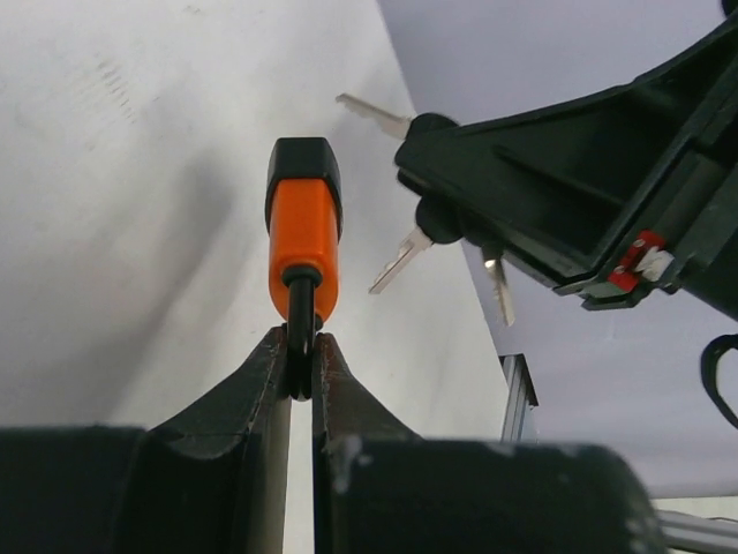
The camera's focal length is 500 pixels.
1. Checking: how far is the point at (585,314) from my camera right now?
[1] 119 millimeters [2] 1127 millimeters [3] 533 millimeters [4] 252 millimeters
3
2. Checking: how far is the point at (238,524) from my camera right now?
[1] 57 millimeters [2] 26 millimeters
1
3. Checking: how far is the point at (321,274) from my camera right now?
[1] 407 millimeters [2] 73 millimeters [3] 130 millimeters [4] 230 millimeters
3
